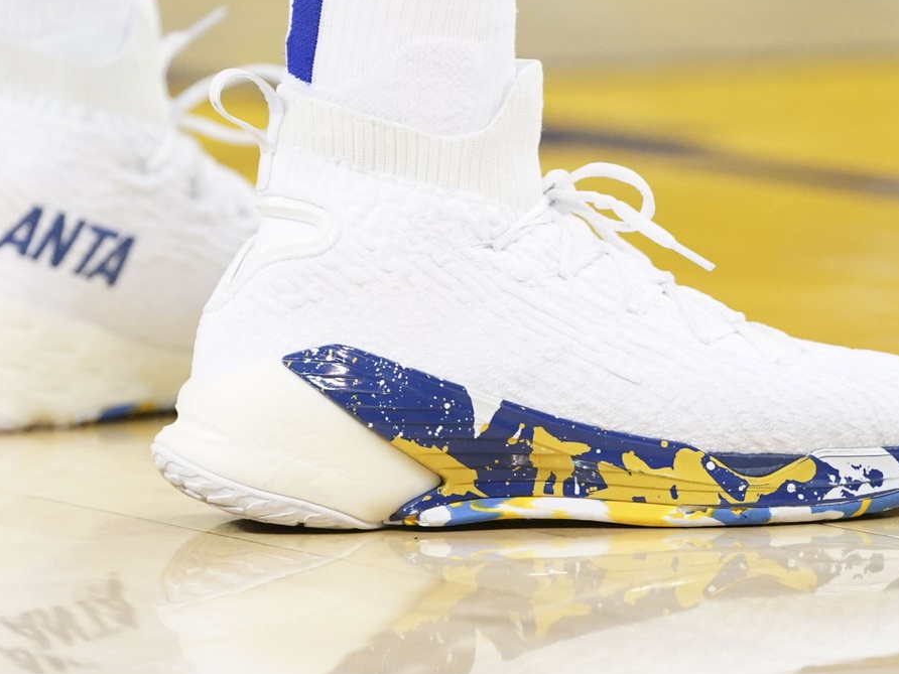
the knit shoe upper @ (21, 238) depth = 4.5 ft.
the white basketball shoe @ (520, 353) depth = 3.9 ft.
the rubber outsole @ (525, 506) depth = 3.9 ft.
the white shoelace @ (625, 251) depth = 4.0 ft.
